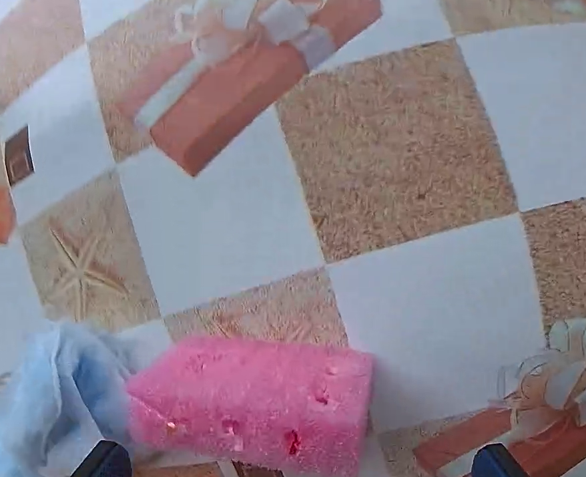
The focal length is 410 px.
Query: Say whether the printed tablecloth at 395,171 is located less than 20cm from the camera that shot this. (Y/N)
Result: Y
Query: Less than 20cm between the lens and the pink sponge at 255,405? (Y/N)
Result: Y
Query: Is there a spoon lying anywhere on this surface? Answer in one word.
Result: No
Query: Checking: how far is the pink sponge at 255,405 from the printed tablecloth at 395,171, in centimeters?
Result: approx. 8.3cm
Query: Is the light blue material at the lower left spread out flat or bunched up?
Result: It is bunched up in a crumpled heap.
Query: The spot at pixel 103,223 from the spot at pixel 139,185, distance, in centimeters?
Result: approx. 2.3cm
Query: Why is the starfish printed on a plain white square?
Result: The starfish is actually on a sandy brown square, not a white one.
